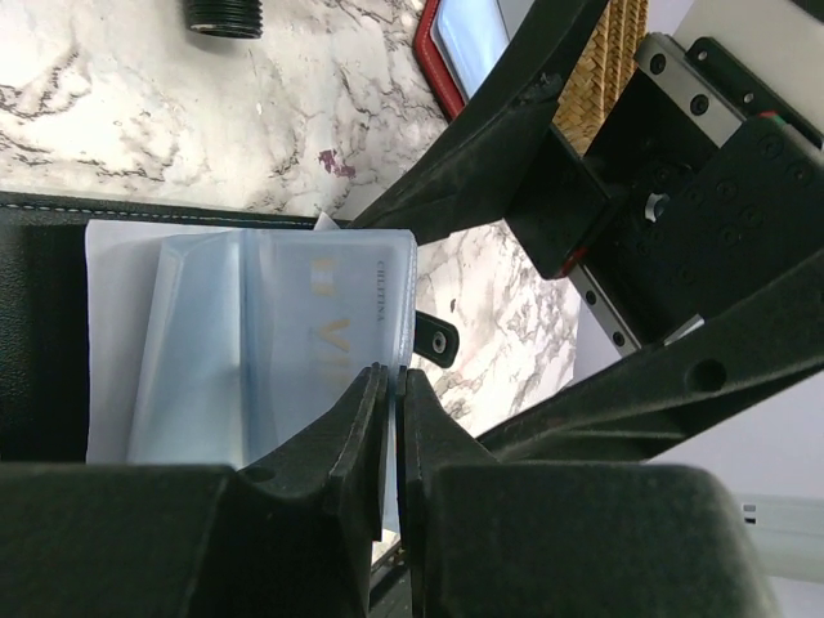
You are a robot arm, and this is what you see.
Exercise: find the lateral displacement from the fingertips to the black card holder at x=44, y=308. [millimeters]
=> 80 mm to the left
